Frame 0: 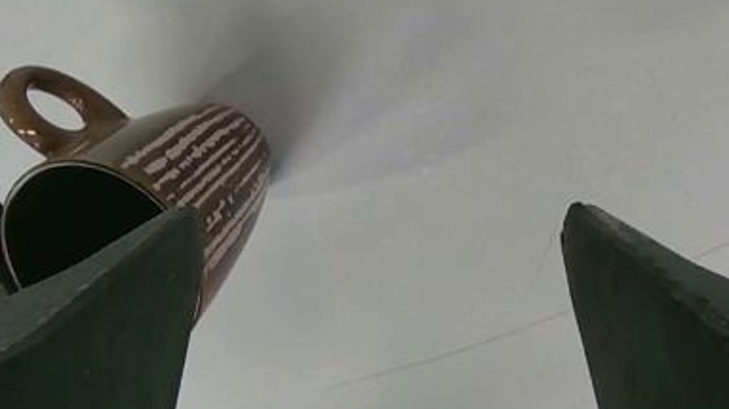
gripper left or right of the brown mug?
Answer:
Right.
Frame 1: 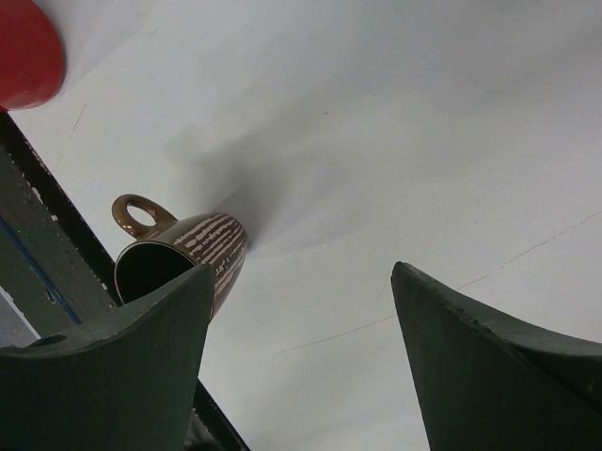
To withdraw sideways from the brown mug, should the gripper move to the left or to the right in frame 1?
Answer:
Right.
